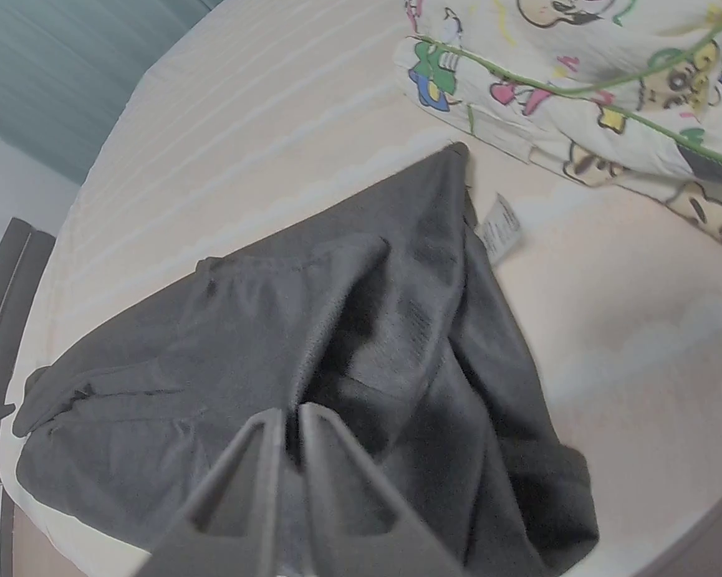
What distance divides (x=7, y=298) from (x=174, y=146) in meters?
1.906

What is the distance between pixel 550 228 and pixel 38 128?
8.031ft

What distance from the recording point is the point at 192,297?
202 mm

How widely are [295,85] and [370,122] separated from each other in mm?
133

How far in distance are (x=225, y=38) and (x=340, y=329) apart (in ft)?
2.307

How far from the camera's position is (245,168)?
0.276 m

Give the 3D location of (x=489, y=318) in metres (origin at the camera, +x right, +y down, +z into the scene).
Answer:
(0.053, 0.013, 0.134)

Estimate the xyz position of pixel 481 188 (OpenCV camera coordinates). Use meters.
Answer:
(0.066, -0.051, 0.168)

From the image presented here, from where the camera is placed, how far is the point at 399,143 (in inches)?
8.03

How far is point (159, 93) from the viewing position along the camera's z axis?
599 millimetres

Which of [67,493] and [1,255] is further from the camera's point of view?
[1,255]

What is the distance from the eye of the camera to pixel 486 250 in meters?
0.146

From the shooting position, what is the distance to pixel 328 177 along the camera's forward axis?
223mm

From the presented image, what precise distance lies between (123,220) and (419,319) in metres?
0.461

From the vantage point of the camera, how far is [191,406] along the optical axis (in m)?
0.173

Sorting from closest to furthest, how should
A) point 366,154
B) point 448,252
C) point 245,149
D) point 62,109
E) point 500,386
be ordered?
point 500,386, point 448,252, point 366,154, point 245,149, point 62,109

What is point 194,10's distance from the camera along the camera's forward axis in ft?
3.199

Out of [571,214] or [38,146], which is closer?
[571,214]

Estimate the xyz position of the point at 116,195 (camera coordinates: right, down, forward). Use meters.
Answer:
(-0.428, -0.158, 0.448)

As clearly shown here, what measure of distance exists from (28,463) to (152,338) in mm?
293

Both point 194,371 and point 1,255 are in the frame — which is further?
point 1,255

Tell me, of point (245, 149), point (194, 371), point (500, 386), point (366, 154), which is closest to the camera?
point (500, 386)

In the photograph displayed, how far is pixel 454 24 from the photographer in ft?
0.506
